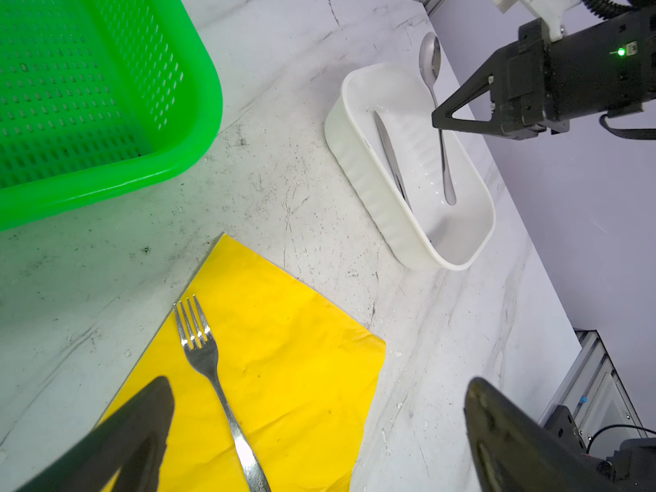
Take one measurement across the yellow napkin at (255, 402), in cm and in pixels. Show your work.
Physical size ≈ 20.3 cm
Edges: (155, 336), (353, 468)
Size in pixels = √((353 - 155)² + (468 - 336)²) = 238 px
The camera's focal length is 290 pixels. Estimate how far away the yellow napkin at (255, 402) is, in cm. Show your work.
Distance = focal length · physical size / size in pixels = 290 · 20.3 / 238 = 24.7 cm
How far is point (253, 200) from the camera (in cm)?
29.6
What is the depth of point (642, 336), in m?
0.521
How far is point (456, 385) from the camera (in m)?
0.355
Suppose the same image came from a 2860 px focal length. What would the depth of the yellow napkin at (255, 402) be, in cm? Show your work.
Distance = focal length · physical size / size in pixels = 2860 · 20.3 / 238 = 243.9 cm
